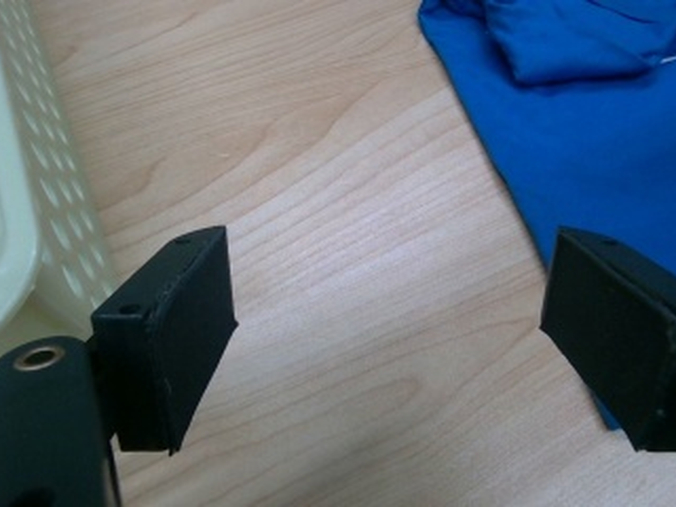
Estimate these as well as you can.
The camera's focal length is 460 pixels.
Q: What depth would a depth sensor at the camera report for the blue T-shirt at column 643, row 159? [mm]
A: It's about 197 millimeters away.
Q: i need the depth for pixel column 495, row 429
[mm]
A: Roughly 142 millimeters.
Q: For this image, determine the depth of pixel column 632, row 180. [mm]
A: Estimated at 191 millimeters.
